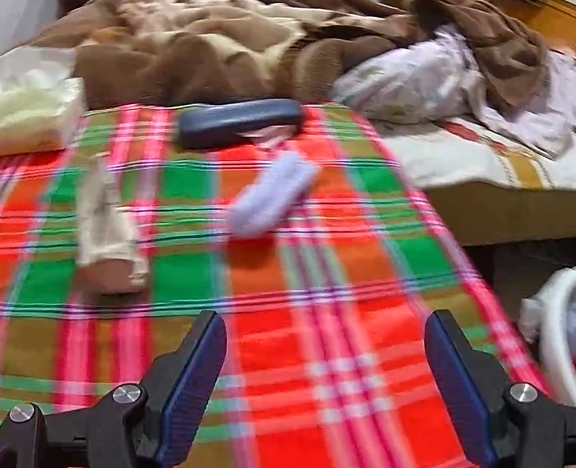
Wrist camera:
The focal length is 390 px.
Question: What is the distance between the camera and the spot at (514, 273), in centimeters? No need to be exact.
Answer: Roughly 100 cm from the viewpoint.

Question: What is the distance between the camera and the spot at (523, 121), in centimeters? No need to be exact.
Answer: It's about 83 cm away.

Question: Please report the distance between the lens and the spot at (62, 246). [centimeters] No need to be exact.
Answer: Depth: 26 cm.

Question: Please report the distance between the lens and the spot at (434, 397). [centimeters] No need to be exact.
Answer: The spot at (434, 397) sits about 21 cm away.

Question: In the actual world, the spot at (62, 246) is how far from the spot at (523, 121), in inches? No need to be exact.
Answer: approx 40 in

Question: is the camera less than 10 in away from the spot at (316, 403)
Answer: yes

